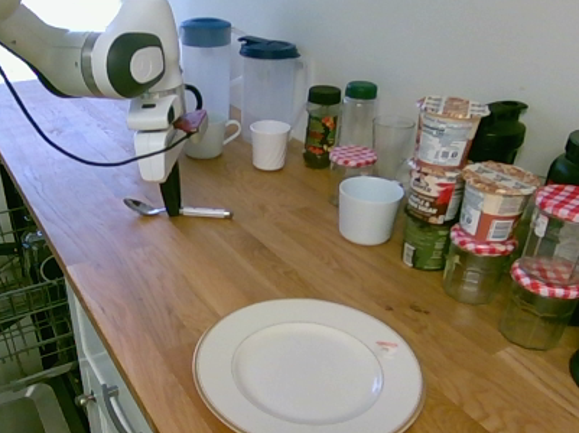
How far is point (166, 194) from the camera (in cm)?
93.4
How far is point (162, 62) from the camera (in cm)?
78.6
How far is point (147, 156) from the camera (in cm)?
83.0
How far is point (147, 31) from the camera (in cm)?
77.2
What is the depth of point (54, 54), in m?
0.771
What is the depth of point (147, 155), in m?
0.829
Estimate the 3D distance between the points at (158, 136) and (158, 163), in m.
0.040
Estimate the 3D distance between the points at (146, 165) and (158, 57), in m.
0.155
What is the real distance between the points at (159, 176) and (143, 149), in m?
0.047
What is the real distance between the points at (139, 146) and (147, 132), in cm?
2.6
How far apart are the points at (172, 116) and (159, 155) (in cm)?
6.5
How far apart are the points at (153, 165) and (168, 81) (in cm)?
12.7
